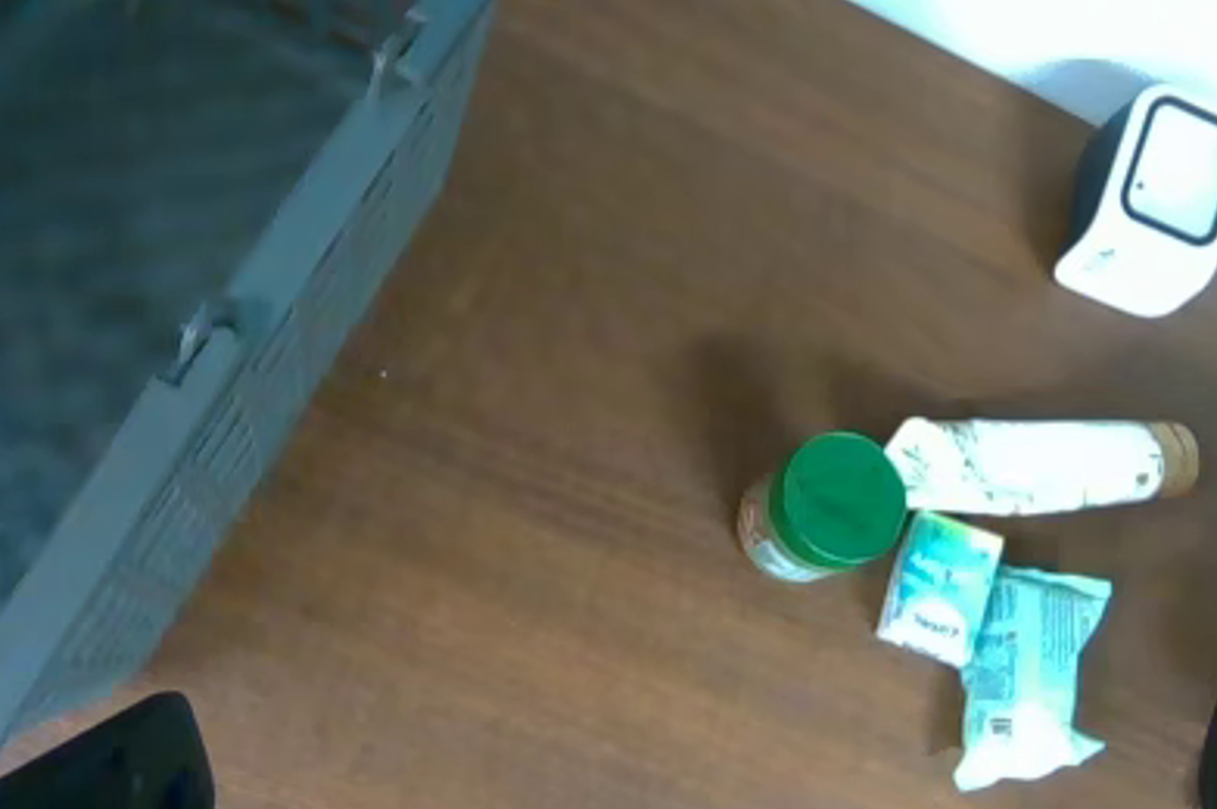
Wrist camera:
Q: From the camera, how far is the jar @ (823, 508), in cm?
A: 50.2
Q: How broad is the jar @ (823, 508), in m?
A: 0.061
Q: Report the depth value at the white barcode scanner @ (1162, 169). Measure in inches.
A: 25.3
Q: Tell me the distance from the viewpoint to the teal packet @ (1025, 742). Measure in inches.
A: 21.0
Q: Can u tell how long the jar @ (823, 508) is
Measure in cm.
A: 9.1
